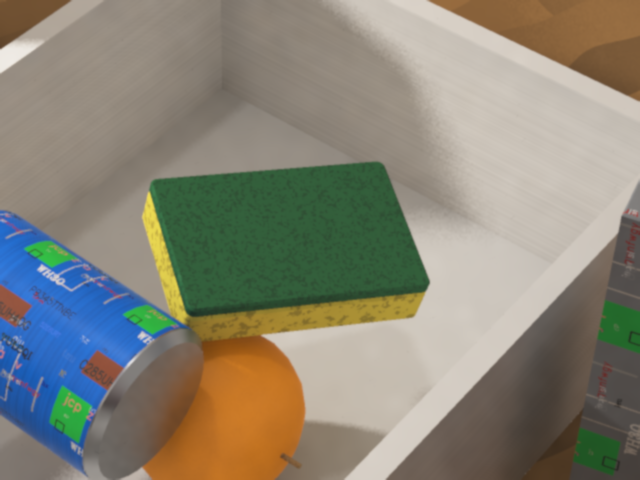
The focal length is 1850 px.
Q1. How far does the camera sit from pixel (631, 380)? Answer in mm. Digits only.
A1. 752

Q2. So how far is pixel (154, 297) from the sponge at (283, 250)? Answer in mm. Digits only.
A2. 143

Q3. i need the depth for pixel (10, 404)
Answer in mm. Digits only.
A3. 754

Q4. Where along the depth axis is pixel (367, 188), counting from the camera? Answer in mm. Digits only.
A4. 854

